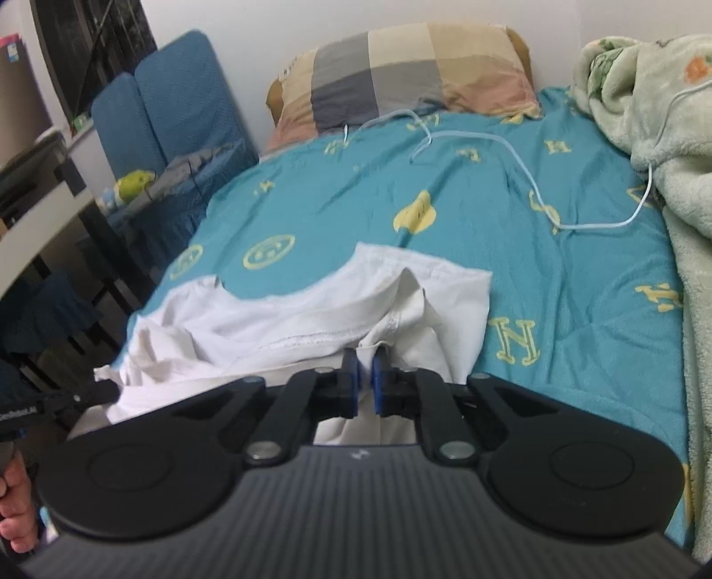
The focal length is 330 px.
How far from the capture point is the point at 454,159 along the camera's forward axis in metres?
0.48

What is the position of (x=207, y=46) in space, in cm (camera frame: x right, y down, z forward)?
(-58.7, -87.8, 92.9)

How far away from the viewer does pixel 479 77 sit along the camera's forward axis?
0.67m

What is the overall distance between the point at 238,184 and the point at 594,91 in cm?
76.7

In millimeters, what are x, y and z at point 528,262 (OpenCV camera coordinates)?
(164, -14, 296)

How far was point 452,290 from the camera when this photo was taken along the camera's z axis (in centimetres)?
25.6

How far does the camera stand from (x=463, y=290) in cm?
25.3

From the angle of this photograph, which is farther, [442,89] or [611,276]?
[442,89]

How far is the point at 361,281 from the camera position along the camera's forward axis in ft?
0.97

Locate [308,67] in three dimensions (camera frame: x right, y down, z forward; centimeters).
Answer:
(-15.8, -61.6, 82.5)

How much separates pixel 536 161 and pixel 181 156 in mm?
1267

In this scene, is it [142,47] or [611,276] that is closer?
[611,276]

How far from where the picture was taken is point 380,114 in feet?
2.42

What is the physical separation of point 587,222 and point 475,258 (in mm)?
154

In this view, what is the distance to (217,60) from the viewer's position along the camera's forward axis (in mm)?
981

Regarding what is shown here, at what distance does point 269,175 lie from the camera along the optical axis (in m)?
0.65

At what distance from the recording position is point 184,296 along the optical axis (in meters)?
0.36

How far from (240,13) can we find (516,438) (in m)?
1.34

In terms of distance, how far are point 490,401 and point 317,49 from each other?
3.495 feet

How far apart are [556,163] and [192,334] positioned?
1.769 feet

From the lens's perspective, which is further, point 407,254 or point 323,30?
point 323,30

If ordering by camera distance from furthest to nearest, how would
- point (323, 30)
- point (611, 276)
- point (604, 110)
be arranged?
point (323, 30)
point (604, 110)
point (611, 276)

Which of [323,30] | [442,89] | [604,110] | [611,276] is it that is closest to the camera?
[611,276]
